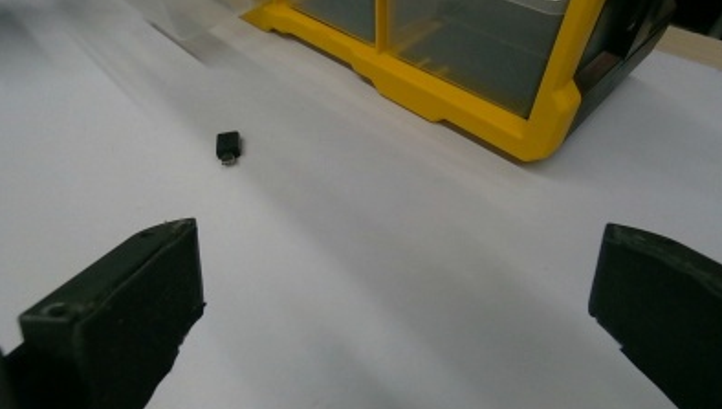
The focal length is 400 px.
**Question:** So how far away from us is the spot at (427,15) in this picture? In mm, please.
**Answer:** ~240 mm

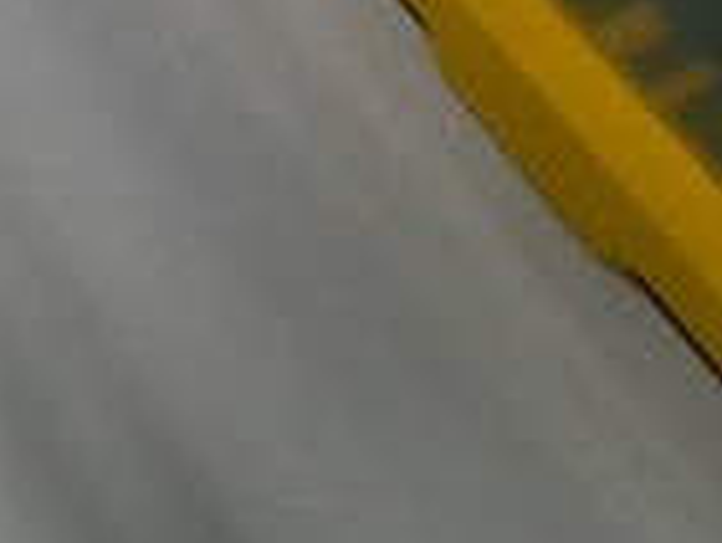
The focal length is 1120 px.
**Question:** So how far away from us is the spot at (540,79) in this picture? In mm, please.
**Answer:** ~219 mm

